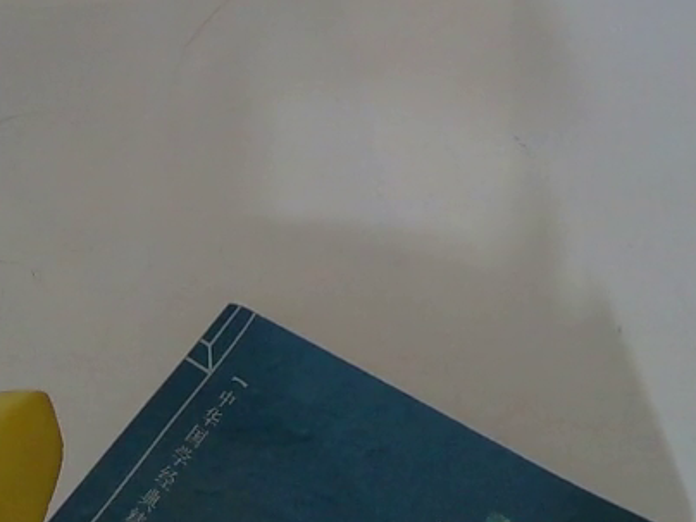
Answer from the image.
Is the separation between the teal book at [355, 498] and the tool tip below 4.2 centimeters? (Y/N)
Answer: N.
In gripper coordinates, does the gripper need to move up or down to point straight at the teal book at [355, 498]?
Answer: Down.
